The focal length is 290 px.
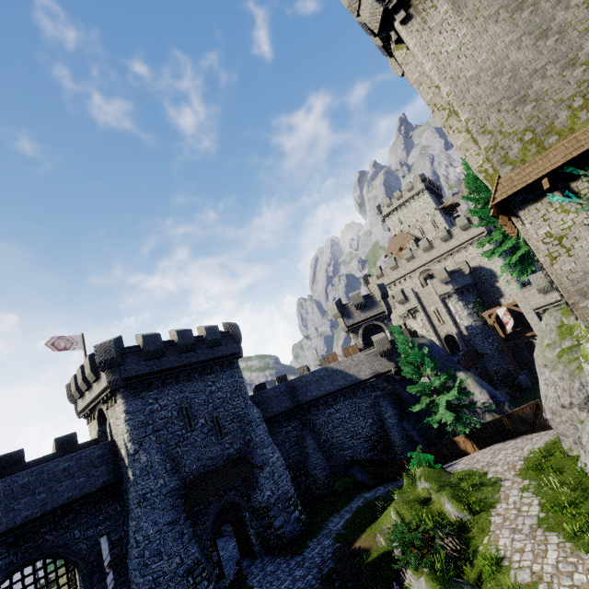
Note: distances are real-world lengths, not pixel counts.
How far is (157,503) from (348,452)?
17.5 m

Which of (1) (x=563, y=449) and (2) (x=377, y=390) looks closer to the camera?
(1) (x=563, y=449)

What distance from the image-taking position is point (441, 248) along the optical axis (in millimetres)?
45719

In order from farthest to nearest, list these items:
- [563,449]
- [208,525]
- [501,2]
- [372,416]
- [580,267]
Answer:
[372,416] → [208,525] → [563,449] → [501,2] → [580,267]

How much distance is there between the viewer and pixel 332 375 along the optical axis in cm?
2981

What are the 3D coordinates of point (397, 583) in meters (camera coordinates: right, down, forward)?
(4.67, 13.13, 13.41)

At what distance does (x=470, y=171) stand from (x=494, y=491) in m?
19.7

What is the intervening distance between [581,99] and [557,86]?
924 millimetres

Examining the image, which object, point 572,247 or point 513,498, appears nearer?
point 572,247

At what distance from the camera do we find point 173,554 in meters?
16.9

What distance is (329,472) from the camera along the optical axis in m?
27.6

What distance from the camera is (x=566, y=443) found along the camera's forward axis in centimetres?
1373

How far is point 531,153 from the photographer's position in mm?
10805

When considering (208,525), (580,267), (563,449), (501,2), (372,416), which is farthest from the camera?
(372,416)

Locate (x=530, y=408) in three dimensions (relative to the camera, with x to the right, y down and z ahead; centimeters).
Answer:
(1717, 827, 2142)

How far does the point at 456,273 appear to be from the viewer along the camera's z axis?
1645 inches

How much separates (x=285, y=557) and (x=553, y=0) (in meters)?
30.4

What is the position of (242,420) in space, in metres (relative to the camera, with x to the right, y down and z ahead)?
(-4.35, 10.50, 24.62)

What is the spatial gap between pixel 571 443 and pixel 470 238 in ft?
117

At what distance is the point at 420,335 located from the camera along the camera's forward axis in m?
45.0

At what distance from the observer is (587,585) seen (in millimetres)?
7625

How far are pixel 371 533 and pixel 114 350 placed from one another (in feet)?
66.1

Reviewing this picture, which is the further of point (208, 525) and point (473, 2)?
point (208, 525)
